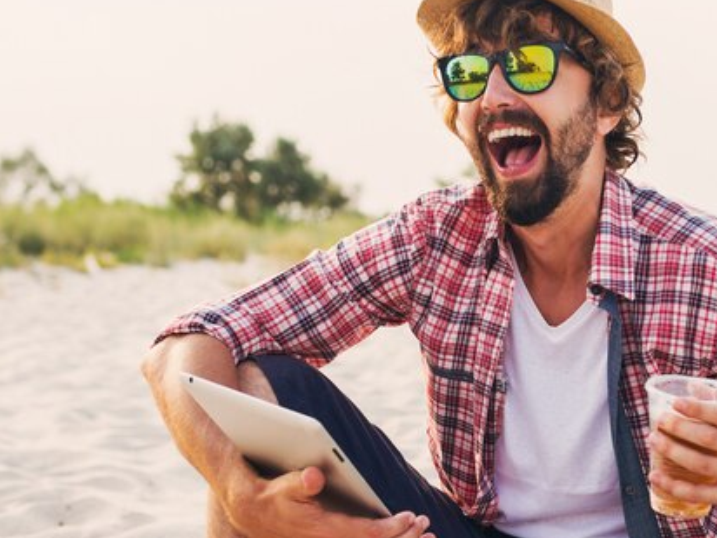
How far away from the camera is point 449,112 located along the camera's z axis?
2.94m

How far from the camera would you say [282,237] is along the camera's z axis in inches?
615

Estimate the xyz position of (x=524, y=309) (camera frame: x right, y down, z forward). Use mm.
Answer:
(375, 90, 2379)

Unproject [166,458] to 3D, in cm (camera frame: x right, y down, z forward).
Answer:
(-79, 78, 440)

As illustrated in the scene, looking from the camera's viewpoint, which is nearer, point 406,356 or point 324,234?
point 406,356

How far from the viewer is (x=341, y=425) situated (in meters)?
2.29

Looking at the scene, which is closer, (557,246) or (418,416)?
(557,246)

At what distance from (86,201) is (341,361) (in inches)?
369

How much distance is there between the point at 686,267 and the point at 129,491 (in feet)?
8.18

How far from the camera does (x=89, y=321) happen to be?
8.21 metres

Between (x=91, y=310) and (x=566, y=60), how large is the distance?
22.7 ft

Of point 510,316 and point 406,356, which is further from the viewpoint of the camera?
point 406,356

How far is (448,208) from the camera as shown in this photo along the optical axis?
2.55 meters

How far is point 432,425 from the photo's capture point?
8.23 ft

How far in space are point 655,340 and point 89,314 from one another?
23.0 feet

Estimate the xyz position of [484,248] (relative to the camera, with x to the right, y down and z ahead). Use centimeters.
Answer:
(29, -5, 245)

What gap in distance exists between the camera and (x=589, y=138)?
8.25 feet

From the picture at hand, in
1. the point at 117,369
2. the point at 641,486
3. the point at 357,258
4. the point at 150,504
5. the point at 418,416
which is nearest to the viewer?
the point at 641,486

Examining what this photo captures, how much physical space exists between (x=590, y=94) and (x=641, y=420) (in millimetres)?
829

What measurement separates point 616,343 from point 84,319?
262 inches

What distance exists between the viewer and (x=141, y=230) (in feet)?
45.7

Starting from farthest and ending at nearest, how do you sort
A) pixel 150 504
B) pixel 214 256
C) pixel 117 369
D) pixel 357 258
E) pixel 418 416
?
1. pixel 214 256
2. pixel 117 369
3. pixel 418 416
4. pixel 150 504
5. pixel 357 258

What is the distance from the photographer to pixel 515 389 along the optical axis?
2.32m
